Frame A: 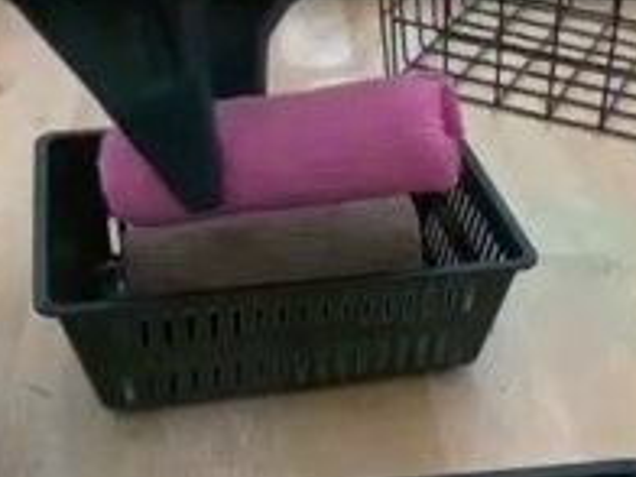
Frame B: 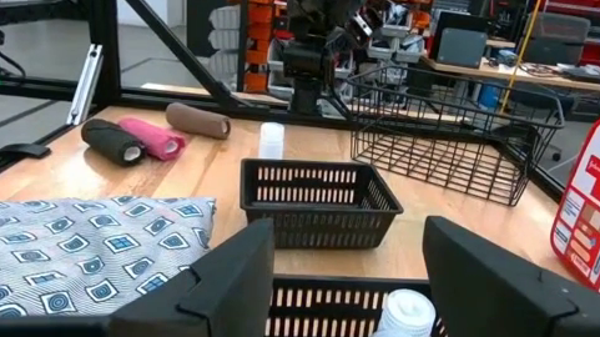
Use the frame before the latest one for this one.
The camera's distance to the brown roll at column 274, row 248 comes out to 38.2 cm.
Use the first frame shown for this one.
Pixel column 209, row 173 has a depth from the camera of 32.2 cm.
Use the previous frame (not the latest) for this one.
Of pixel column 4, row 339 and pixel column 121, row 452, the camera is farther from pixel column 4, row 339.
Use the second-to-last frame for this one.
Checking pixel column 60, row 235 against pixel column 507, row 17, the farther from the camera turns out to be pixel column 507, row 17.
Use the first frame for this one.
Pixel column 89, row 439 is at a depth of 35.0 cm.
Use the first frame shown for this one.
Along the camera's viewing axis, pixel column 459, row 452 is 34.0 cm out.
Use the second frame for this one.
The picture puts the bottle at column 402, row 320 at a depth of 24.1 cm.
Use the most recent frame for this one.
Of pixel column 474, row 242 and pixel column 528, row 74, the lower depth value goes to pixel column 474, row 242.
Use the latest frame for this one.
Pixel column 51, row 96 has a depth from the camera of 77.3 cm.
